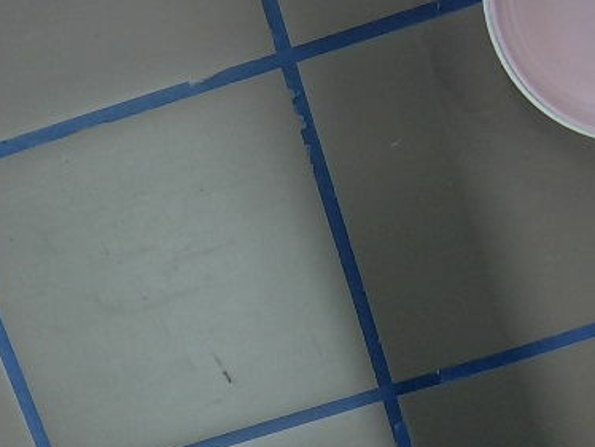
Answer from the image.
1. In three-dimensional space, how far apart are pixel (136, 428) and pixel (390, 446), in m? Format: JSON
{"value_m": 0.180}
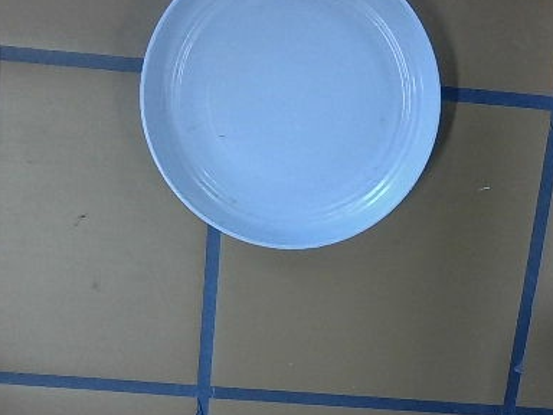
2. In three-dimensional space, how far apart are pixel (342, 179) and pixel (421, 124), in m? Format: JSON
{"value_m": 0.068}
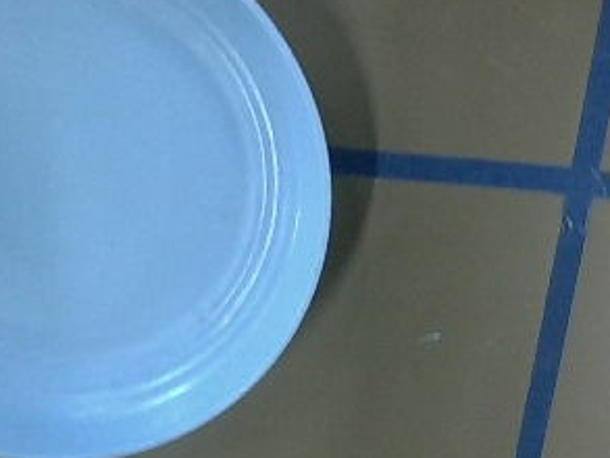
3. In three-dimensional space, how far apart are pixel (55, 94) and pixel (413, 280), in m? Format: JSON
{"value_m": 0.147}
